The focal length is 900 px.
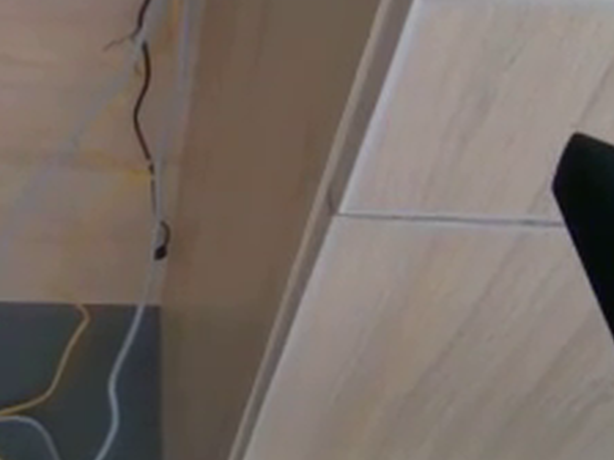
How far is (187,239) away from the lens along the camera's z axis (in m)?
0.938

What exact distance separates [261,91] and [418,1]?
0.837 feet

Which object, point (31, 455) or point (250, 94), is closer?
point (250, 94)

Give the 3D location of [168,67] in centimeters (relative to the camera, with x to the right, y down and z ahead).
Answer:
(-14.5, -17.0, 92.9)

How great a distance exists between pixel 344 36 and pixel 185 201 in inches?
22.70

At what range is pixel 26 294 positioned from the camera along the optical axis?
126.5 cm

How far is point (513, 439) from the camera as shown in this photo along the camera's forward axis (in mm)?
658

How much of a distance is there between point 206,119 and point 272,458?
12.61 inches

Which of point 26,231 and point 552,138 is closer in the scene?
point 552,138

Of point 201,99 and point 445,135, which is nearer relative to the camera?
point 445,135

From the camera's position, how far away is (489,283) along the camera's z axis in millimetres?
500

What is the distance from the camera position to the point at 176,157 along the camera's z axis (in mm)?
1030

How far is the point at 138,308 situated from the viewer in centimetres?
131.9

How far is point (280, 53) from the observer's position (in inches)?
21.08

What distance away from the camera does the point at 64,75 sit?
96.5 cm

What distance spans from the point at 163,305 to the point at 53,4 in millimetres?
446

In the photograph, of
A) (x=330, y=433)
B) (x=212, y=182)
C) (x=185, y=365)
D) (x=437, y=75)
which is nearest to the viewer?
(x=437, y=75)

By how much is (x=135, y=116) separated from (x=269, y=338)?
0.524 metres

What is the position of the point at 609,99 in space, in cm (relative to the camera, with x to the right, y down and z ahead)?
(12.4, -5.5, 40.2)

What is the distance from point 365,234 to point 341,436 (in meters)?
0.222

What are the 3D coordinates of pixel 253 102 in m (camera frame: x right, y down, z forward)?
(-0.038, -0.087, 0.616)

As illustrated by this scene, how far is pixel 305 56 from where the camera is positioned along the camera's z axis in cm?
48.4

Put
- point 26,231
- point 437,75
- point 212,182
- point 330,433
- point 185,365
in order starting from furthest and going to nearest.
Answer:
1. point 26,231
2. point 185,365
3. point 212,182
4. point 330,433
5. point 437,75
